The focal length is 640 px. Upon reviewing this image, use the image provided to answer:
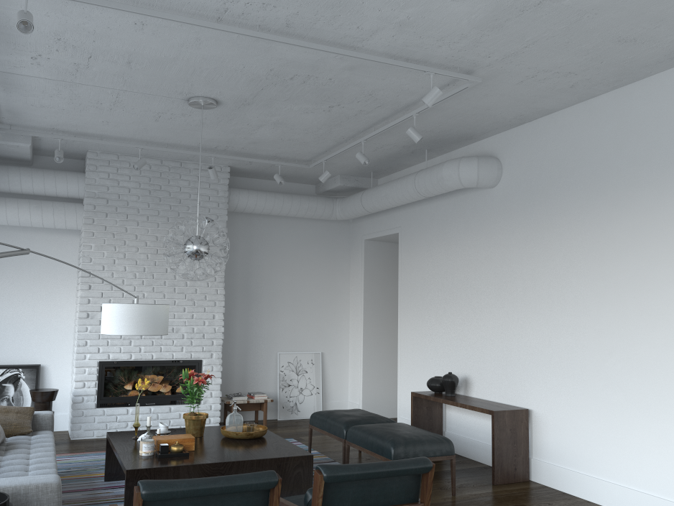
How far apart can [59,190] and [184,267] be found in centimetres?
293

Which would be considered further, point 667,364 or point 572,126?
point 572,126

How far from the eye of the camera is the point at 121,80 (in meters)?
5.01

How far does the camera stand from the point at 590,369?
201 inches

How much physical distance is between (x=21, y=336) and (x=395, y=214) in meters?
4.67

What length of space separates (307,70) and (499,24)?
1457 mm

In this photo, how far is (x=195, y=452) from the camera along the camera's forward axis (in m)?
4.64

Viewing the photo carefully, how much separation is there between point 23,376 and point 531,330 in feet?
18.3

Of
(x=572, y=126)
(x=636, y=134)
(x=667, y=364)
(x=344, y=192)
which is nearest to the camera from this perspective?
(x=667, y=364)

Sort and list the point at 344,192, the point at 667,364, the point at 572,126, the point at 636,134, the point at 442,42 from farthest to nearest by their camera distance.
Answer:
the point at 344,192
the point at 572,126
the point at 636,134
the point at 667,364
the point at 442,42

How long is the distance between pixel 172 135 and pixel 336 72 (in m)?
2.49

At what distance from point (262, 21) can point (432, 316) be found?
419 cm

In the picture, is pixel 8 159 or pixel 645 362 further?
pixel 8 159

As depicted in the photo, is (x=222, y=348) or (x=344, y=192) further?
(x=344, y=192)

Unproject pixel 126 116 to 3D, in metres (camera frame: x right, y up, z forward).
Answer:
(-1.97, 1.28, 5.93)

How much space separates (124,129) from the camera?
639cm

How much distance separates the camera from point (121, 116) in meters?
5.94

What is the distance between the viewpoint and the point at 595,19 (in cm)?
384

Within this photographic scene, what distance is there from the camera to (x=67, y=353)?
24.7 ft

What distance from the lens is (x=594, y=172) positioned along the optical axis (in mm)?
5173

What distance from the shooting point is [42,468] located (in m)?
4.12

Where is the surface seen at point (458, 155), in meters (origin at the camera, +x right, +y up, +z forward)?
(1.32, 1.06, 6.90)

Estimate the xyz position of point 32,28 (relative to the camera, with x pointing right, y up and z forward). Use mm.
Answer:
(-1632, 1204, 3391)
